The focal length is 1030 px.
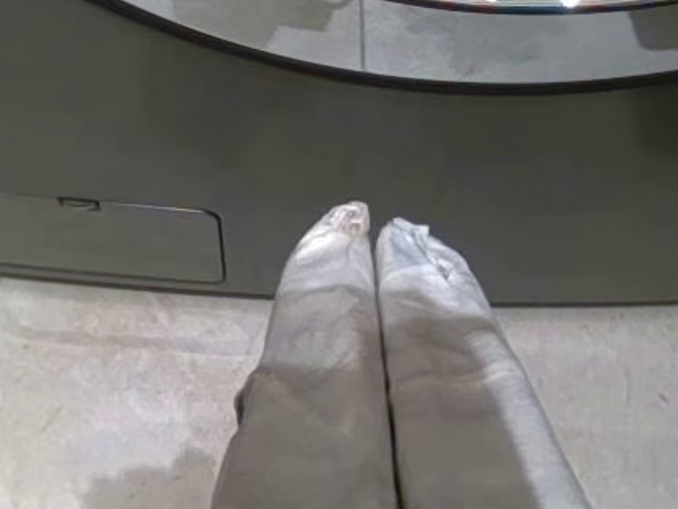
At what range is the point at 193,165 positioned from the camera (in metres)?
0.563

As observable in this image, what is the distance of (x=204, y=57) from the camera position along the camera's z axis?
0.464m

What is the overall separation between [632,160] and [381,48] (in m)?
0.177

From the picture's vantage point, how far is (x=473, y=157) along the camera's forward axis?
1.803 feet

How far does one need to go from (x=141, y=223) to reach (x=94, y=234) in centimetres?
4.1

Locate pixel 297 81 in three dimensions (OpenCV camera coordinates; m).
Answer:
(-0.019, -0.078, 0.477)

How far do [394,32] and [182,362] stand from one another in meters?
0.369

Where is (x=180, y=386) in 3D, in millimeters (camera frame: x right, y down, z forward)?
(-112, 93, 729)

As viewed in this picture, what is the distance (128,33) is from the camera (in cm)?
45.0

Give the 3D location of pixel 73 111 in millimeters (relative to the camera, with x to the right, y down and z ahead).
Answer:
(-131, -70, 515)

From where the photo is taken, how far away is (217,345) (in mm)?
742

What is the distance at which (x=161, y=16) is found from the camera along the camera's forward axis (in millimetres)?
434

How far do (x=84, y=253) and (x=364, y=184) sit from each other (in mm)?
215

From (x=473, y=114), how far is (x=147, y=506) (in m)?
0.359

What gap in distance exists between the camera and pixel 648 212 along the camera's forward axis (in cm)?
61.6

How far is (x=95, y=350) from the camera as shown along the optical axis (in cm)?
73.7

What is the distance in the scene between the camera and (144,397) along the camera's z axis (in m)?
0.725
